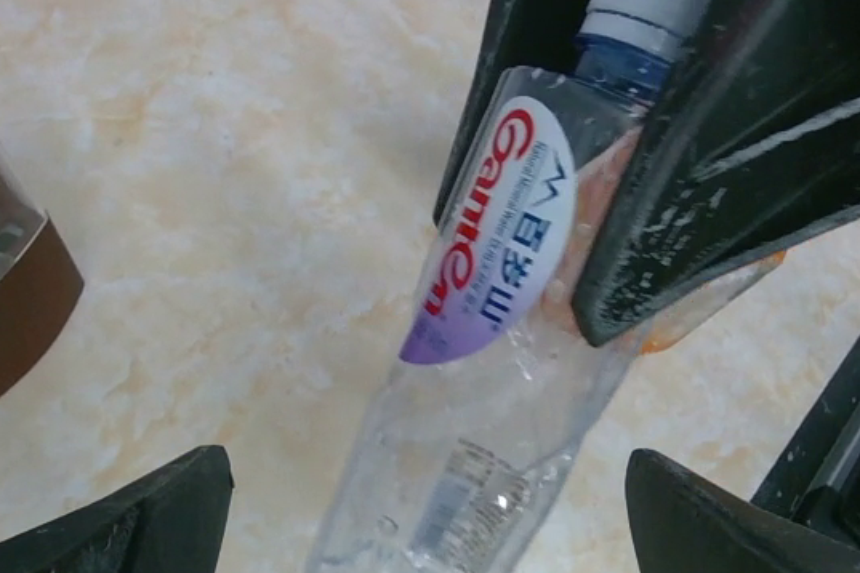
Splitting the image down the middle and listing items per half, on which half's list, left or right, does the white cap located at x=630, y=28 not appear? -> left
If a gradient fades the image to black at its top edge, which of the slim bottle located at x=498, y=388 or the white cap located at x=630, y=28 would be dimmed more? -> the white cap
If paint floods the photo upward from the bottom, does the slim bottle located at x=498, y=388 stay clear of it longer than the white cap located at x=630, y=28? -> no
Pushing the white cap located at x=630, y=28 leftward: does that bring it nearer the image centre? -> yes
